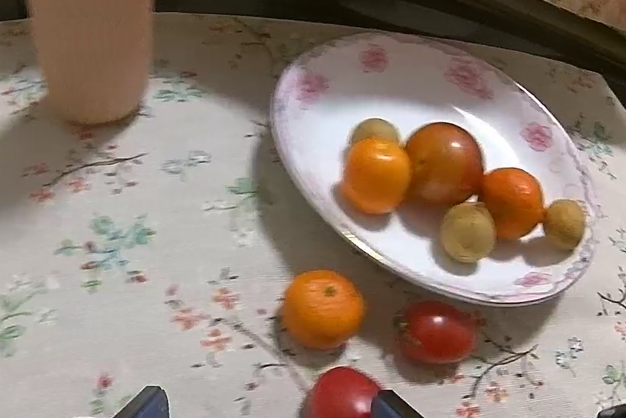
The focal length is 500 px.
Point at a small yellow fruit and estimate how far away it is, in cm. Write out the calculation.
Pixel: (468, 230)
Edges: (464, 203), (471, 263)
Size in the image = √((471 - 464)² + (263 - 203)²) = 60 px
Actual size ≈ 2.8 cm
Distance from the camera = focal length · actual size / size in the image = 500 · 2.8 / 60 = 23.3 cm
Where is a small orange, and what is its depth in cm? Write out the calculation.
Pixel: (324, 308)
Edges: (292, 280), (349, 337)
Size in the image = √((349 - 292)² + (337 - 280)²) = 81 px
Actual size ≈ 3.2 cm
Distance from the camera = focal length · actual size / size in the image = 500 · 3.2 / 81 = 19.8 cm
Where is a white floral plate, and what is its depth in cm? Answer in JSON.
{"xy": [413, 83], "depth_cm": 28.1}
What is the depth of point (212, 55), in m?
0.28
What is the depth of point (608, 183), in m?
0.29
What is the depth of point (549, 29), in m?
0.28
